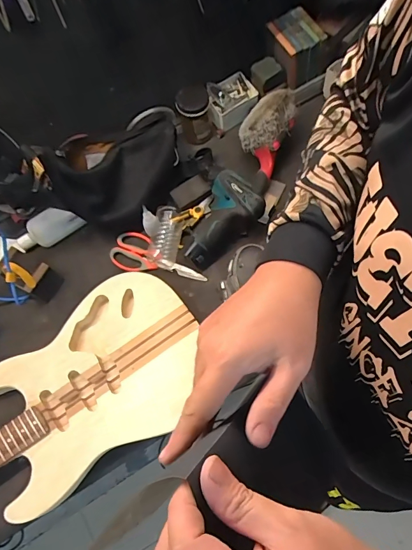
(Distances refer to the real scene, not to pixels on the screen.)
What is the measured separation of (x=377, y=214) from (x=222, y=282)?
1.592 ft

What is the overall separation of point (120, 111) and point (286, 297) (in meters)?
0.696

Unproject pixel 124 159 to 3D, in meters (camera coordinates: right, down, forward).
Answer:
(-0.144, -0.194, 0.756)

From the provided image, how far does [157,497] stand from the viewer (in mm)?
1226

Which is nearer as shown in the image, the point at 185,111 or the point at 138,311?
the point at 138,311

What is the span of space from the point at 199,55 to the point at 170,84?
0.268 ft

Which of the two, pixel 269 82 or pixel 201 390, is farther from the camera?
pixel 269 82

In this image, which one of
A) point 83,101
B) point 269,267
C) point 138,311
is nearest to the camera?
point 269,267

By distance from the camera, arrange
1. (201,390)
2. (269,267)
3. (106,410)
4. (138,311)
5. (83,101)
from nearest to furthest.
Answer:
1. (201,390)
2. (269,267)
3. (106,410)
4. (138,311)
5. (83,101)

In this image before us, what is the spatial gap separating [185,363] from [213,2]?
634 mm

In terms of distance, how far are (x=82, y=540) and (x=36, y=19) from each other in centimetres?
144.2

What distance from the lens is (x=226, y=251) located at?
0.765 m

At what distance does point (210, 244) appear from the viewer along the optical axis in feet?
2.415

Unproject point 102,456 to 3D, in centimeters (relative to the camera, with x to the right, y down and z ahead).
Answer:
(-18.0, 32.7, 59.9)

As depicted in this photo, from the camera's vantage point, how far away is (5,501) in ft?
1.982

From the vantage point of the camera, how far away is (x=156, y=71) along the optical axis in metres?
0.821

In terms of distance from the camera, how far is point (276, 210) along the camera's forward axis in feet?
2.627

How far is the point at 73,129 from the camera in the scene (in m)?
0.829

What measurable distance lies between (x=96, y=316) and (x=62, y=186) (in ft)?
0.781

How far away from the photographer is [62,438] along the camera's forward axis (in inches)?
24.15

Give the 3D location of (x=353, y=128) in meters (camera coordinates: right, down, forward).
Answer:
(0.143, -0.129, 0.367)

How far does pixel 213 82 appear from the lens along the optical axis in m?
0.884
